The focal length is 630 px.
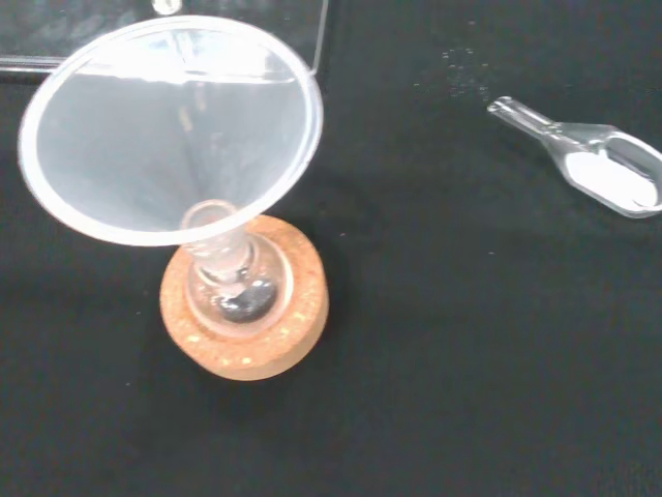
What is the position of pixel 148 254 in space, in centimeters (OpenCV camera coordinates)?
(-10.2, 0.3, 35.0)

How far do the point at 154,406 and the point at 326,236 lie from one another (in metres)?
0.124

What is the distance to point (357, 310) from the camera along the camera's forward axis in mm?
327

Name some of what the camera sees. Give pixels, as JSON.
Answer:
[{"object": "small round glass flask", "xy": [235, 296]}]

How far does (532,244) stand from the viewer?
13.04 inches

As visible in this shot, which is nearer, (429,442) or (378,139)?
(429,442)

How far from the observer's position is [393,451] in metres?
0.299

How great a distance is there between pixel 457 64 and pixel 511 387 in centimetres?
19.3

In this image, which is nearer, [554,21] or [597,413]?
[597,413]

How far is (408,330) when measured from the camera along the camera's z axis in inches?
12.62

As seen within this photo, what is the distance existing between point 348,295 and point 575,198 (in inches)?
5.22

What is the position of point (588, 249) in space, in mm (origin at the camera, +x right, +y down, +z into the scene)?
(131, 0, 328)

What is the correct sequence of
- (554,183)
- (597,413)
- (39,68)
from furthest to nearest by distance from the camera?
(39,68) > (554,183) > (597,413)

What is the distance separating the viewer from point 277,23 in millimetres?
406

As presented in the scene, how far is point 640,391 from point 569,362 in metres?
0.034

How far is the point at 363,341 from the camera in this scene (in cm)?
32.0

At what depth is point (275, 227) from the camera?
13.03 inches

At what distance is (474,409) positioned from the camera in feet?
0.995
